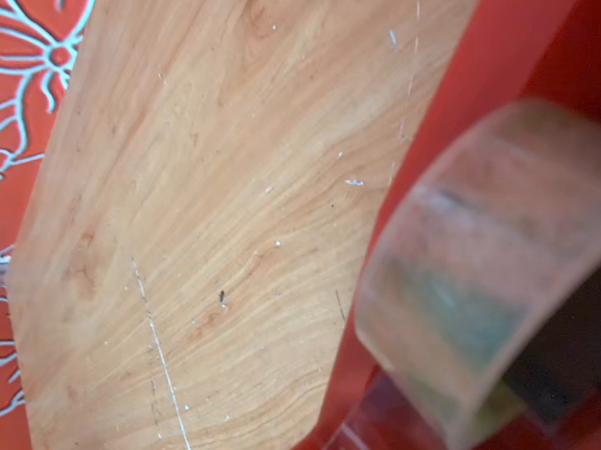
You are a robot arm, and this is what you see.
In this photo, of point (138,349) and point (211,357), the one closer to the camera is point (211,357).
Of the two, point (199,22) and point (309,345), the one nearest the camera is point (309,345).
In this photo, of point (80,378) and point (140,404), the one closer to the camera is point (140,404).
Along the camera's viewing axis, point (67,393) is 19.3 in out.
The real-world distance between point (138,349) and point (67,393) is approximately 9.5 in.
